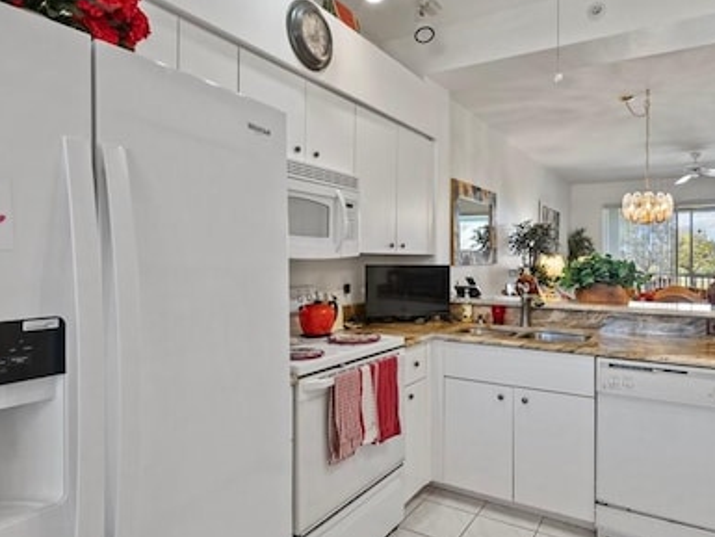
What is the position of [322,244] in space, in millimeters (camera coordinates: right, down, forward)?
(-148, -106, 2262)

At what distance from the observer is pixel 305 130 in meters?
2.30

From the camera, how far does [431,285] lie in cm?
313

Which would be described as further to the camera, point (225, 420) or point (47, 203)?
point (225, 420)

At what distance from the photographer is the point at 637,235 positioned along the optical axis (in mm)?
7477

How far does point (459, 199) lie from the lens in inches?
146

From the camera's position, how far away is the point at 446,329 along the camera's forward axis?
9.31ft

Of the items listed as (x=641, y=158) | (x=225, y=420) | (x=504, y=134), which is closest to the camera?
(x=225, y=420)

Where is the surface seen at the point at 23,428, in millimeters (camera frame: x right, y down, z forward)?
(-555, 269, 886)

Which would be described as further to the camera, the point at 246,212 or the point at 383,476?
the point at 383,476

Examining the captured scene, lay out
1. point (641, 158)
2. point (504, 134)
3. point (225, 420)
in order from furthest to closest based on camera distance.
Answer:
1. point (641, 158)
2. point (504, 134)
3. point (225, 420)

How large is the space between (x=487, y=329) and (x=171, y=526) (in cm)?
219

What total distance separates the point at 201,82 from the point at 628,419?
2.11m

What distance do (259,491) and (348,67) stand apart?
6.60 feet

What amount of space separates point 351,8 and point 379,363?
209 cm

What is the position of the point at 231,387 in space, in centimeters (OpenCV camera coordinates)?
(-29, 28, 119)

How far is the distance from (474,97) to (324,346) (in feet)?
7.92

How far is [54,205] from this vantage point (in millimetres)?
871

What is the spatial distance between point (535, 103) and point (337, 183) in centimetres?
225

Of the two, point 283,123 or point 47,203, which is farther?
point 283,123

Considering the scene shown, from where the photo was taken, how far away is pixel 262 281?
1288mm

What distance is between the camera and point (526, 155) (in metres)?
5.63

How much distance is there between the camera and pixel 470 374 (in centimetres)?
258
